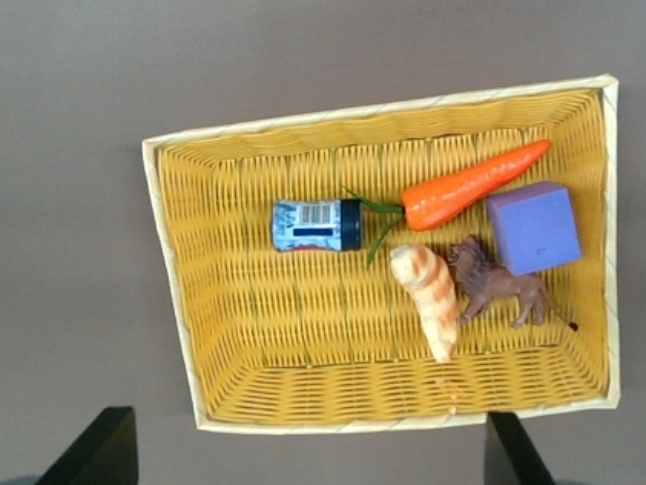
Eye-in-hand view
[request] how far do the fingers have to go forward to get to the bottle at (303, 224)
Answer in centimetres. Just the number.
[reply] 35.7
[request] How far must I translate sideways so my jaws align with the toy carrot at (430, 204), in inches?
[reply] 3.1 right
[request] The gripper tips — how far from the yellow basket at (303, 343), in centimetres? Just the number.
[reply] 43.6
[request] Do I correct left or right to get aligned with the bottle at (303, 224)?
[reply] left
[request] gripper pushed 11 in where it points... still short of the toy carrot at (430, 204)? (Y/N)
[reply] Y.
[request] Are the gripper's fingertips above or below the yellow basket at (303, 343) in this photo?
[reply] Below.
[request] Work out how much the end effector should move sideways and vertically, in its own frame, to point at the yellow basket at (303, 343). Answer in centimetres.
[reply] 3.9 left, 12.3 down
